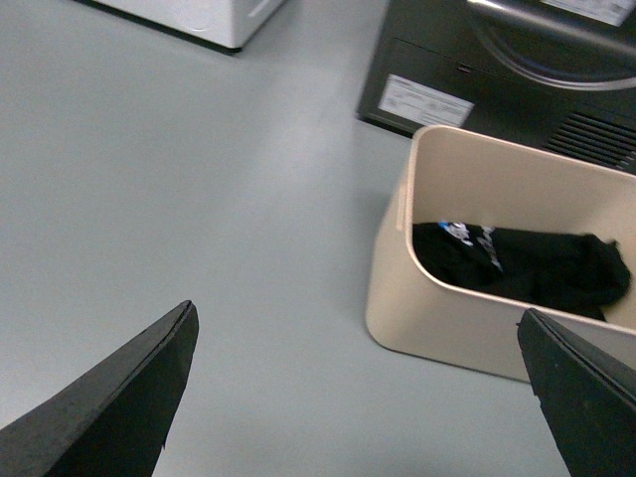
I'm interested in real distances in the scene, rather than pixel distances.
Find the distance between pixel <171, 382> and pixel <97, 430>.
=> 0.023 m
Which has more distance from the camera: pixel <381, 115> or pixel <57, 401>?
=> pixel <381, 115>
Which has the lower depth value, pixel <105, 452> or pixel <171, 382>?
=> pixel <105, 452>
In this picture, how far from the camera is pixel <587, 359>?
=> 0.079 m
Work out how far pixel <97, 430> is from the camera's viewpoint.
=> 0.063 m
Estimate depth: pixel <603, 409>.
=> 0.074 m
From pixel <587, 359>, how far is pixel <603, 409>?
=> 0.009 m
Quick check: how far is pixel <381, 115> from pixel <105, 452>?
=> 0.895 m
